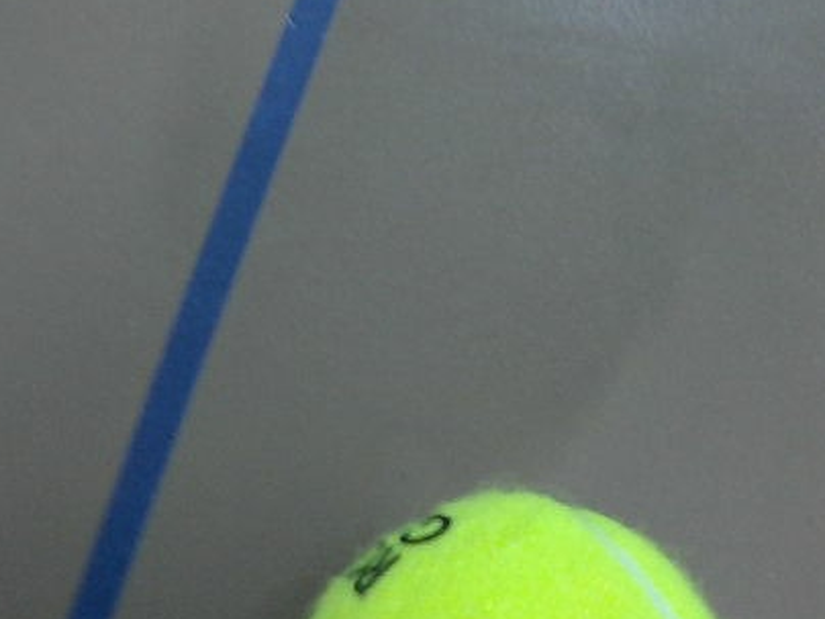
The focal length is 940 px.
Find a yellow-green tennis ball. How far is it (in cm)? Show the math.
Pixel: (513, 591)
Edges: (323, 592), (697, 592)
Apparent size = 697 - 323 = 374 px
True size: about 6.5 cm
Distance = focal length * true size / apparent size = 940 * 6.5 / 374 = 16.3 cm
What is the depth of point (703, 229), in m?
0.228
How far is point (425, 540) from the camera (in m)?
0.164
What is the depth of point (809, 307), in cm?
22.8
